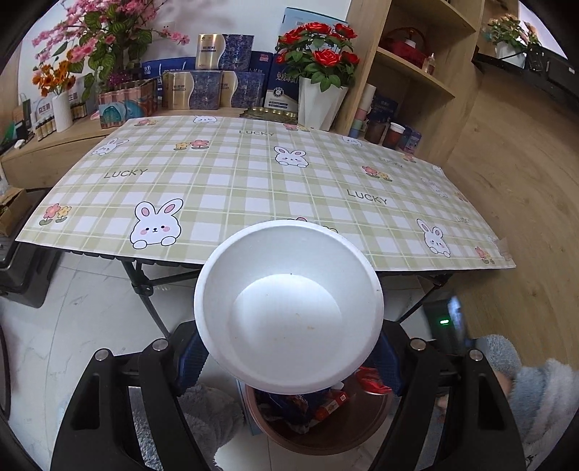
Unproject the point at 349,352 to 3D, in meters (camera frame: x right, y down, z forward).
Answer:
(0.026, 0.047, 0.084)

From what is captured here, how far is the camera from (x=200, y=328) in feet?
0.26

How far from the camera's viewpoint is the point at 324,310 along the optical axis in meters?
0.11

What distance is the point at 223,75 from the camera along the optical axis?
2.207 ft

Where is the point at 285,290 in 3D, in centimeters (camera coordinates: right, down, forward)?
(-0.1, 2.7, 11.9)

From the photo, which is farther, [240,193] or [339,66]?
[339,66]

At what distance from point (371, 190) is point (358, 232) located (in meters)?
0.16

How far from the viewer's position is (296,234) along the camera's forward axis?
115 millimetres

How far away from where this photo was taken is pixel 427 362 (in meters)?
0.06

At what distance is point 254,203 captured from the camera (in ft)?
1.06

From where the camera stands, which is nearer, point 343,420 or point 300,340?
point 300,340

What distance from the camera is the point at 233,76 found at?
0.68 meters

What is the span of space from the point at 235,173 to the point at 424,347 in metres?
0.37

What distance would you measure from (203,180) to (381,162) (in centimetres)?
49.8

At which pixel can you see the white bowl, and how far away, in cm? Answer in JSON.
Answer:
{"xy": [290, 308], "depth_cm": 11.2}

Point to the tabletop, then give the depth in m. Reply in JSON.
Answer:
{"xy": [253, 181], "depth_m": 0.364}

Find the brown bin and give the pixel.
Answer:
[347,431]

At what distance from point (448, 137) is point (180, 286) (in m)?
1.25

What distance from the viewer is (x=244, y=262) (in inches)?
4.40

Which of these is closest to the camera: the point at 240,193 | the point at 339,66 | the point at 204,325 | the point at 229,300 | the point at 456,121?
the point at 204,325
